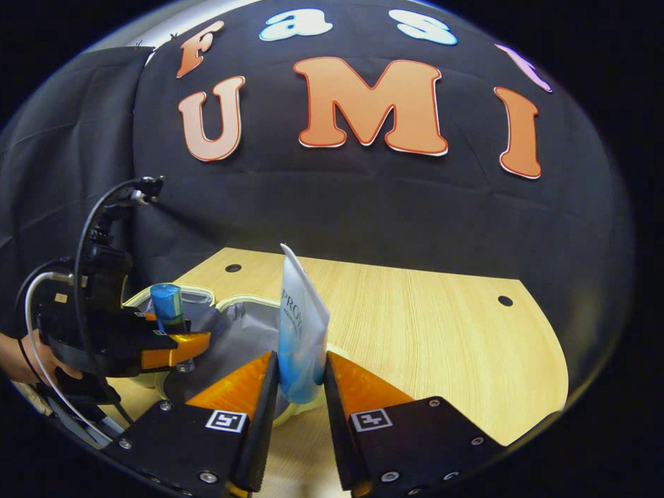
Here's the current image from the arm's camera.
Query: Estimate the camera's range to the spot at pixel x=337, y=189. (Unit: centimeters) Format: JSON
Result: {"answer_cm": 56.0}
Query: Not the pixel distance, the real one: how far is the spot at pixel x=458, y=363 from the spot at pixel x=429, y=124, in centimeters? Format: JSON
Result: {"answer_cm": 58.1}
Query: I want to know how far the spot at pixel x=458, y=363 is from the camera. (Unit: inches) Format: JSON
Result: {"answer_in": 13.5}
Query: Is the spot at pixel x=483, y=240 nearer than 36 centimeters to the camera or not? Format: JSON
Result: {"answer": false}
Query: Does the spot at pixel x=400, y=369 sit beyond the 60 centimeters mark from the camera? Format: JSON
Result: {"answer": false}
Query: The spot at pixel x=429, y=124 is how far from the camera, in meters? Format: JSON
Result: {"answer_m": 0.418}
